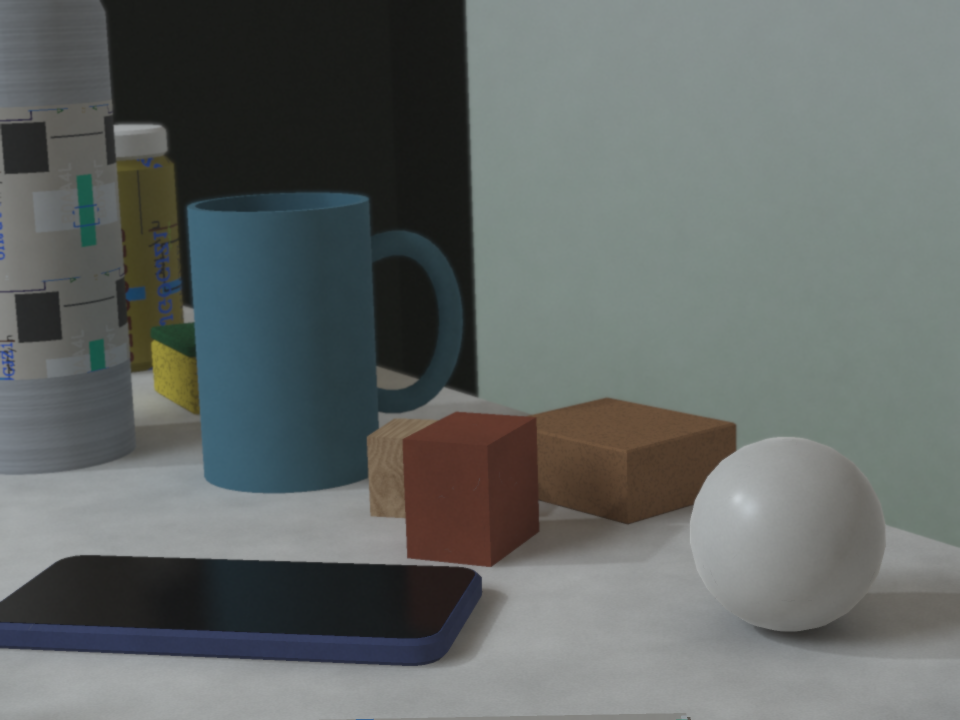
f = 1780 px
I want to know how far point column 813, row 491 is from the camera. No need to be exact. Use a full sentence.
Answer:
Seen from the camera, point column 813, row 491 lies at a depth of 20 inches.
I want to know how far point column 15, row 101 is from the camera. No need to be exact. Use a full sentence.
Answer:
Seen from the camera, point column 15, row 101 lies at a depth of 28 inches.
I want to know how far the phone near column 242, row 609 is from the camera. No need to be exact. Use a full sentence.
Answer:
Seen from the camera, the phone near column 242, row 609 lies at a depth of 21 inches.
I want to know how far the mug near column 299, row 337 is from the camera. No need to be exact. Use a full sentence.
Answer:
Seen from the camera, the mug near column 299, row 337 lies at a depth of 27 inches.
